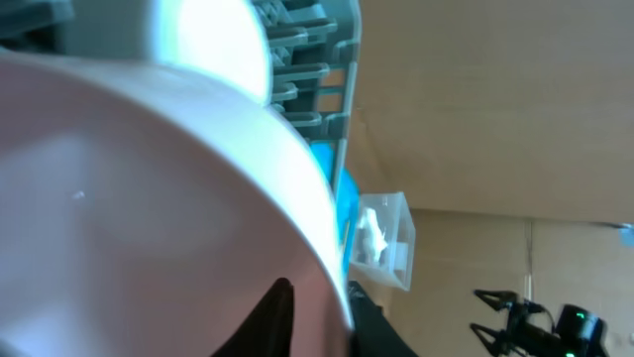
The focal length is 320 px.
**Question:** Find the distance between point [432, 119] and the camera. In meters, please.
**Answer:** 0.72 m.

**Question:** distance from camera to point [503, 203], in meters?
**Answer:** 1.09 m.

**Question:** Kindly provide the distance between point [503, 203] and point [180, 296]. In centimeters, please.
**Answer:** 117 cm.

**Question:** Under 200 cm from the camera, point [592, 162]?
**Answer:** Yep.

